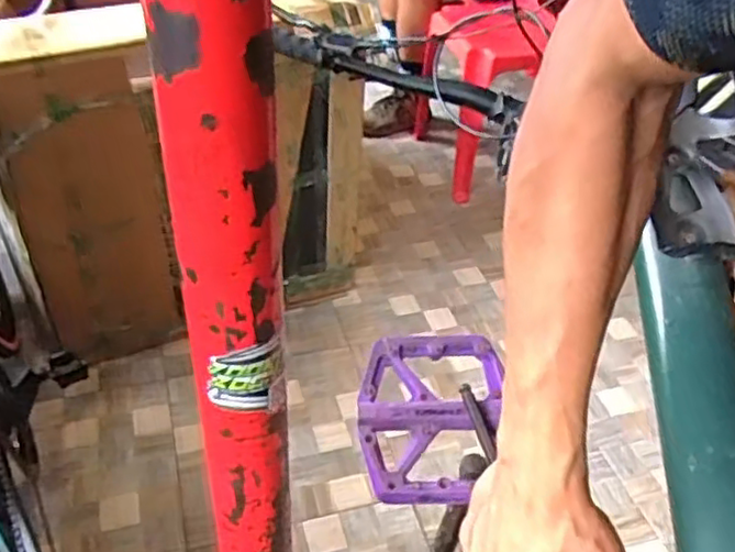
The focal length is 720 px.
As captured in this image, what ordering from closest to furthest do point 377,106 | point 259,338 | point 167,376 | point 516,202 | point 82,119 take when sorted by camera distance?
point 259,338 → point 516,202 → point 82,119 → point 167,376 → point 377,106

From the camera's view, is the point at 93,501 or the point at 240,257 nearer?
the point at 240,257

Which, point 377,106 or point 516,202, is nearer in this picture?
point 516,202

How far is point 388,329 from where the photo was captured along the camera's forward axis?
1.677m

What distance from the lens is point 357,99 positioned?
142.7 cm

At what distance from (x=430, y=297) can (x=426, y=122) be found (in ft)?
2.668

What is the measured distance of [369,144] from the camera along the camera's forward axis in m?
2.283

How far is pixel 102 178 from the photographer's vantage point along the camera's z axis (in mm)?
1328

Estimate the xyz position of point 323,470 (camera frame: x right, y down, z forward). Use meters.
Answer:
(-0.082, 0.364, 1.351)

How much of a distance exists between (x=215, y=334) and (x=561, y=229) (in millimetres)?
190

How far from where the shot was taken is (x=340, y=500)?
4.225 ft

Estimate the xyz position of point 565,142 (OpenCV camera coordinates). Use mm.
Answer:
(97, -66, 354)

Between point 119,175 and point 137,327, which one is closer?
point 119,175

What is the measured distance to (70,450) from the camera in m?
1.355

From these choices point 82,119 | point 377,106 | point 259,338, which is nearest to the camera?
point 259,338

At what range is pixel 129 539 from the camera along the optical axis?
1.215 meters

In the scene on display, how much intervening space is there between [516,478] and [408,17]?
206.4 cm

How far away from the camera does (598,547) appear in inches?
14.88

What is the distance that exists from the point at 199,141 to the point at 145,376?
1.381 metres

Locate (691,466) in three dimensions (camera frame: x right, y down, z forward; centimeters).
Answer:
(18.7, 11.0, 41.6)

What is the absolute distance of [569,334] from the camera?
1.227 ft

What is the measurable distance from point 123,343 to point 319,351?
0.417 m

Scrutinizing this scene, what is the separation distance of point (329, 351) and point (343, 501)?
1.294 feet
